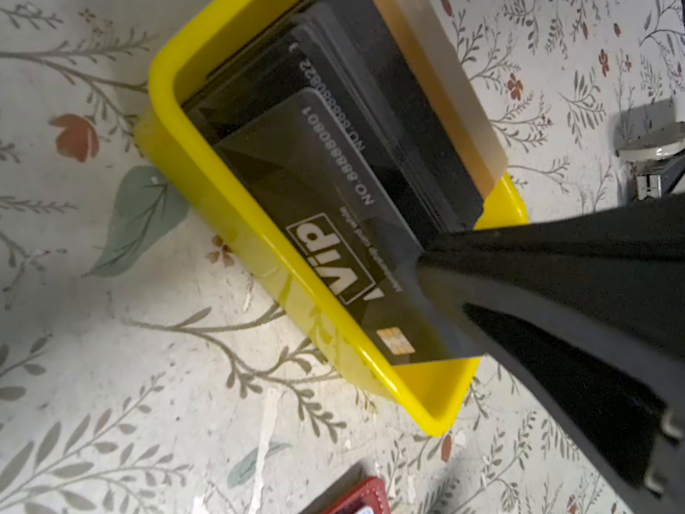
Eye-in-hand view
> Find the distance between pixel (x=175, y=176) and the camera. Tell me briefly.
0.143 m.
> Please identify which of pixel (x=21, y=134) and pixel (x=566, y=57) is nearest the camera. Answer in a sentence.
I'd say pixel (x=21, y=134).
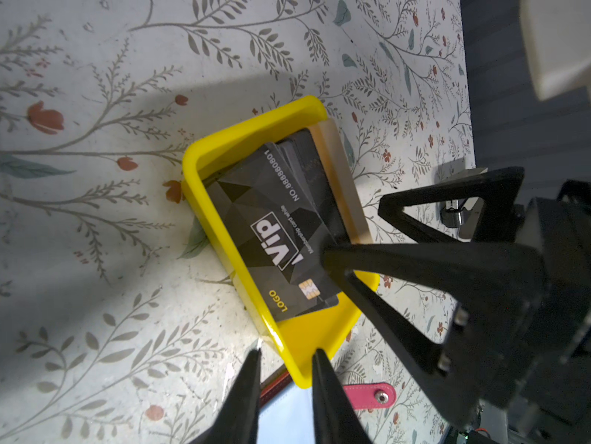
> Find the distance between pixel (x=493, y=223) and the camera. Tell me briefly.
0.146 m.
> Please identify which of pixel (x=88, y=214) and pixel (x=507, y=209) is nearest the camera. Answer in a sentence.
I'd say pixel (x=88, y=214).
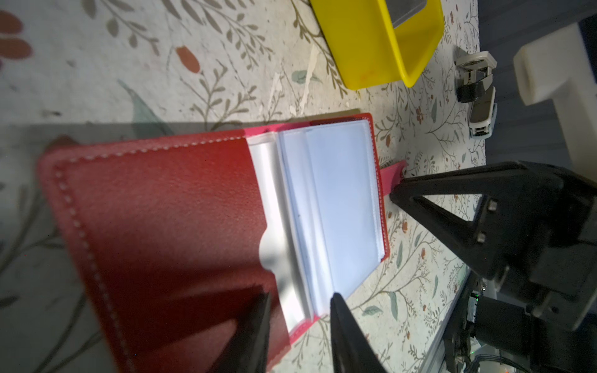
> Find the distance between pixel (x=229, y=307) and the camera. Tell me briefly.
0.082 m.
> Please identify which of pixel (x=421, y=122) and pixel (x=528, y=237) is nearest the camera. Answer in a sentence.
I'd say pixel (x=528, y=237).
